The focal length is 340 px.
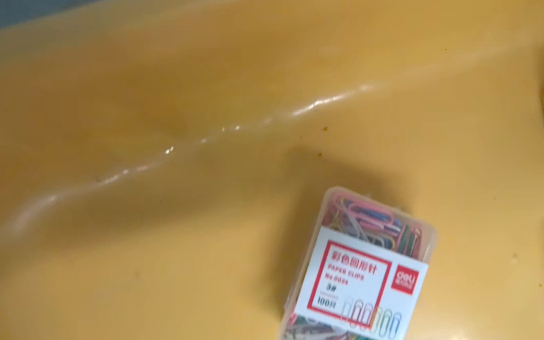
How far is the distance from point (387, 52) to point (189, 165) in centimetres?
10.0

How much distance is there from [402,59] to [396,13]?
0.126ft

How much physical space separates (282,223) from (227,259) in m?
0.030

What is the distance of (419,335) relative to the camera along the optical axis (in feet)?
0.522

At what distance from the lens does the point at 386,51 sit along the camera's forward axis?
15.2cm

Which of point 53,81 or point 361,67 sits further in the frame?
point 361,67

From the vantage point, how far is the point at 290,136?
0.167m

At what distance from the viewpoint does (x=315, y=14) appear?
0.379 feet

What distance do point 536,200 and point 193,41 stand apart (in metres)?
0.176

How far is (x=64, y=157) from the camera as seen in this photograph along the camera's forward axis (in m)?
0.154

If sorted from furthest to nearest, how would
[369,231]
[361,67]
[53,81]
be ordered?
[361,67], [369,231], [53,81]

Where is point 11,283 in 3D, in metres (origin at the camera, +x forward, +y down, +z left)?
(0.163, 0.046, 0.103)

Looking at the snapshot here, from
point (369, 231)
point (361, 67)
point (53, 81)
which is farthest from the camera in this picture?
point (361, 67)

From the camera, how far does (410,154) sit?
16.5 centimetres

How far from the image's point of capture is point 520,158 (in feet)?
0.533

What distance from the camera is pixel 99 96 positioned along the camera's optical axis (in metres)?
0.123

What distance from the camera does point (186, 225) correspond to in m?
0.166

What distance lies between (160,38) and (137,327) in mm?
118

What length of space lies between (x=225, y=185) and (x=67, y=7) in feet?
0.294

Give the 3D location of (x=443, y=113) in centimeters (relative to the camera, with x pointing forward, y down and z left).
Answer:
(16.5, -2.7, -8.6)

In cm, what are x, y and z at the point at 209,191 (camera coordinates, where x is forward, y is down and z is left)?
(16.7, 1.0, 2.6)

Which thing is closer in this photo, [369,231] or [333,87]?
[369,231]
